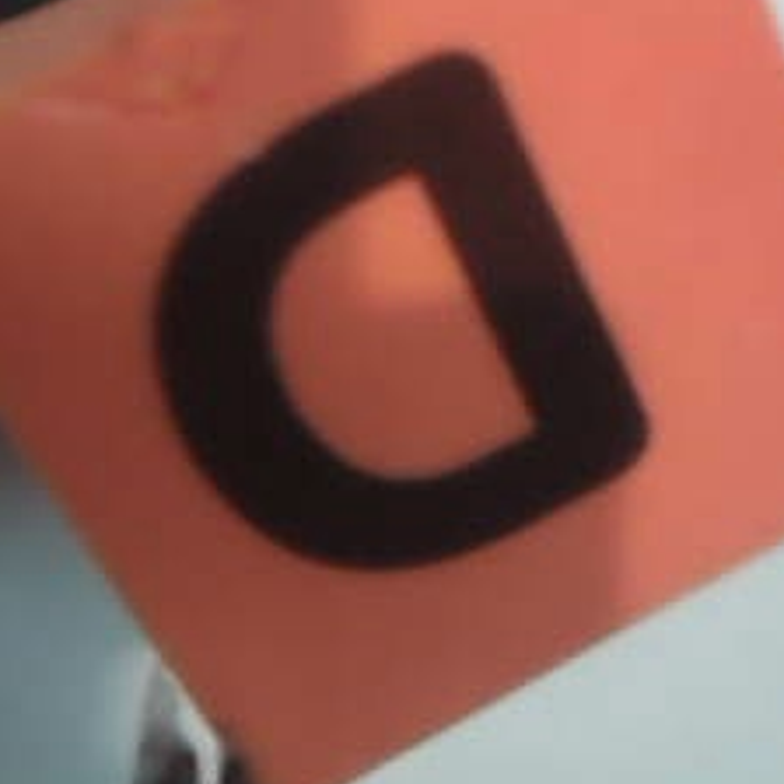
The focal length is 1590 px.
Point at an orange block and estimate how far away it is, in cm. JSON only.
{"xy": [355, 183], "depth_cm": 9.0}
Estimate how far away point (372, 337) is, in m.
0.094
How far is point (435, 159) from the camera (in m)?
0.090
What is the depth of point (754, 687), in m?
0.176
